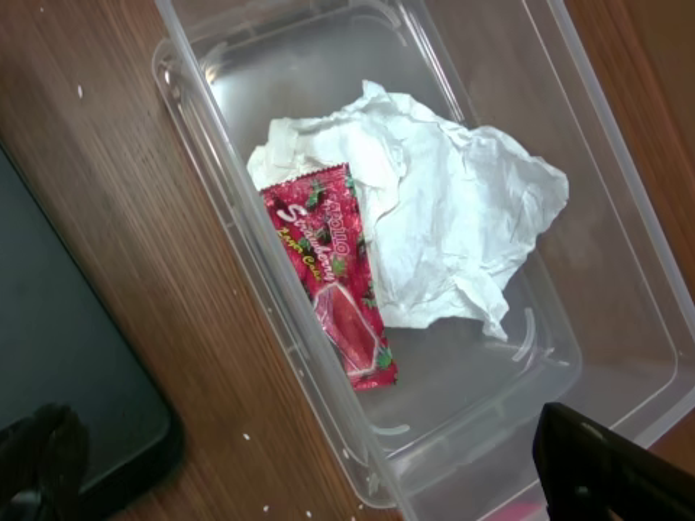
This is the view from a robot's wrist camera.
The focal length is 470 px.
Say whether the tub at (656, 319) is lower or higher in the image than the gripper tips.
higher
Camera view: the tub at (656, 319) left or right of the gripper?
right
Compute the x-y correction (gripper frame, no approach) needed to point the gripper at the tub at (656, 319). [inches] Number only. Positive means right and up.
(7.5, -2.7)
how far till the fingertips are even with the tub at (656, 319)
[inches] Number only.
5.8
